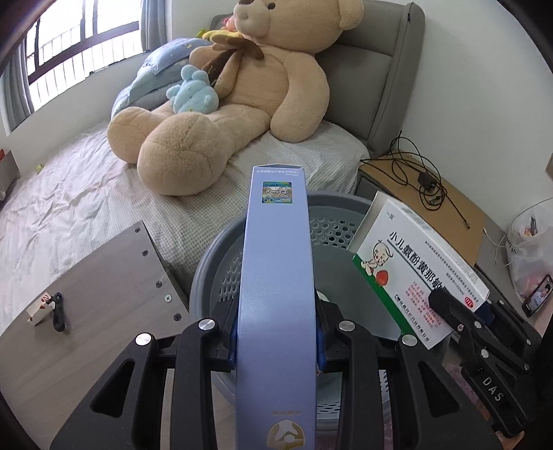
farther target (point column 420, row 290, point column 186, row 177): Point column 186, row 177
closer: point column 284, row 207 or point column 262, row 74: Point column 284, row 207
lens-to-point column 305, row 232 distance: 0.09 metres
